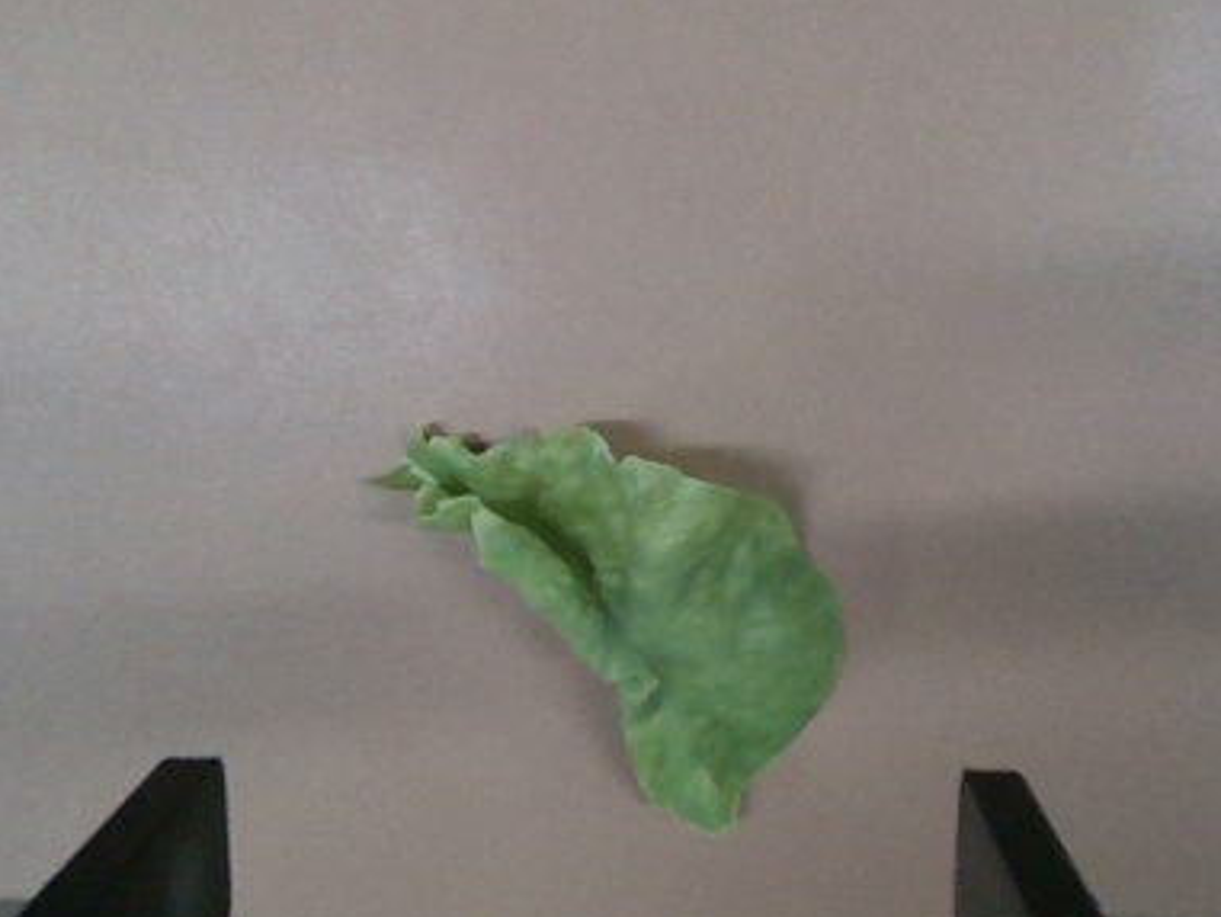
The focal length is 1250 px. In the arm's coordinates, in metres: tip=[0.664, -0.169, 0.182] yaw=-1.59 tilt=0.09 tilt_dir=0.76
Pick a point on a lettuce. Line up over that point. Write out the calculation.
Lettuce: pixel (652, 601)
Spot straight below the gripper: (671, 588)
Offset right in the picture ≈ -0.005 m
Offset up in the picture ≈ -0.003 m
Picture right, in the arm's axes = (cos(yaw), sin(yaw)) = (cos(-1.59), sin(-1.59)) = (-0.019, -1.000)
Picture up, in the arm's axes = (-sin(yaw), cos(yaw)) = (1.000, -0.019)
Move = offset right · picture right + offset up · picture up = -0.005 · (-0.019, -1.000) + (-0.003) · (1.000, -0.019) = (-0.003, 0.005) m
Target = tip + move = (0.664, -0.169) + (-0.003, 0.005) = (0.661, -0.164) m
Length of the move = √((-0.003)² + 0.005²) = 0.006 m
Already lined up (within 0.02 m)? 0.006 < 0.02, so yes
